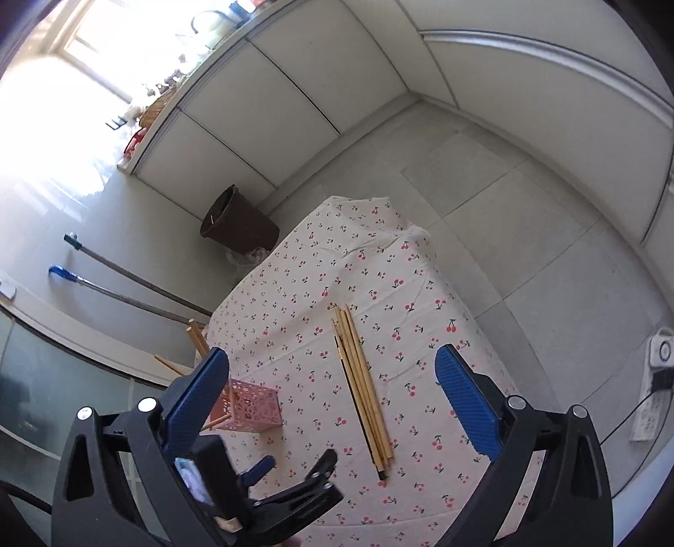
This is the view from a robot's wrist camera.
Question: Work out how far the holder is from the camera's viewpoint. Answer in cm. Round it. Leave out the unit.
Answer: 34

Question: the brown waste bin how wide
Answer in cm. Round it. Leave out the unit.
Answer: 21

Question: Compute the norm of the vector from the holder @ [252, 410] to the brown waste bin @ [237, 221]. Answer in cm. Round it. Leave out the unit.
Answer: 81

